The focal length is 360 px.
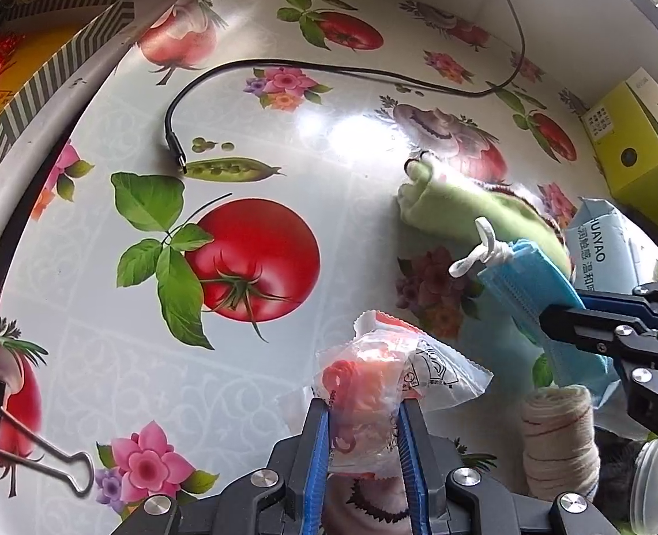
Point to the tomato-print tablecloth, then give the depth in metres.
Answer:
[132, 348], 0.145 metres

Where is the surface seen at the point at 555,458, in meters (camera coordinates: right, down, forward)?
(0.118, 0.097, 0.138)

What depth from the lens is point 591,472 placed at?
5.01 inches

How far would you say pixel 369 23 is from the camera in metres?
0.302

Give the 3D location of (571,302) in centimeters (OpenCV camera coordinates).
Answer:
(11.5, 1.3, 14.1)

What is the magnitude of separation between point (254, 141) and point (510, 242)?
15.7 centimetres

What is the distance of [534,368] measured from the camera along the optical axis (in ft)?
0.634

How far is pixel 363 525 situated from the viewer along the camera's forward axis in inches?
5.35

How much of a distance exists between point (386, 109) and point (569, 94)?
1.183 ft

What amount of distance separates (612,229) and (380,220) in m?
0.173

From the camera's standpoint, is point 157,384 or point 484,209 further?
point 484,209

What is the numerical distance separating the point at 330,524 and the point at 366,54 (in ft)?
1.120

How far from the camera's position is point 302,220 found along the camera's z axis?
0.192m

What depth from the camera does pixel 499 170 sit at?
25.6 cm

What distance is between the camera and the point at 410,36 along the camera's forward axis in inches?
12.38

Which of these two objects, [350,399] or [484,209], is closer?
[350,399]

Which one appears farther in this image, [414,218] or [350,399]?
[414,218]

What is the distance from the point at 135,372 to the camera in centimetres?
14.1
